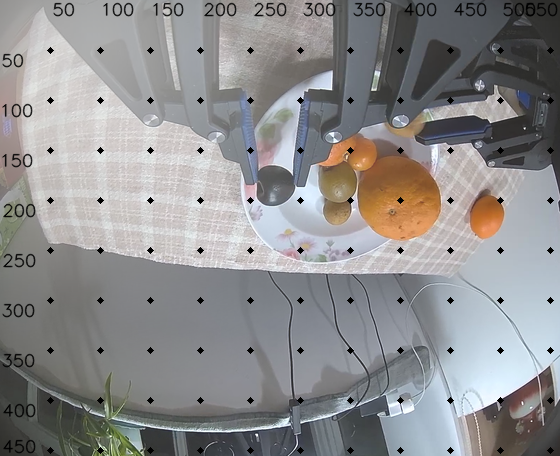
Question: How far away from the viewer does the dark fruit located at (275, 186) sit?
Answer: Around 4.6 inches.

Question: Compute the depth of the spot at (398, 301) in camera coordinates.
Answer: 22.0 inches.

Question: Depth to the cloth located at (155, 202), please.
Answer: Approximately 6.9 inches.

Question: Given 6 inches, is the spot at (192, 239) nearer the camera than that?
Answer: no

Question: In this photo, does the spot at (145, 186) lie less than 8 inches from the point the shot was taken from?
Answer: yes

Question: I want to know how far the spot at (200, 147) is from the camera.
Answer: Somewhere near 6.0 inches.

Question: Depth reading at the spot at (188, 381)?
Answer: About 10.2 inches.

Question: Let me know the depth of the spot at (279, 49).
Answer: Around 4.4 inches.

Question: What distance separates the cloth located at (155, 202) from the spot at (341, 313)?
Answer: Roughly 17.7 inches.

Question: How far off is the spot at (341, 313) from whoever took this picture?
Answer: The spot at (341, 313) sits about 18.5 inches away.

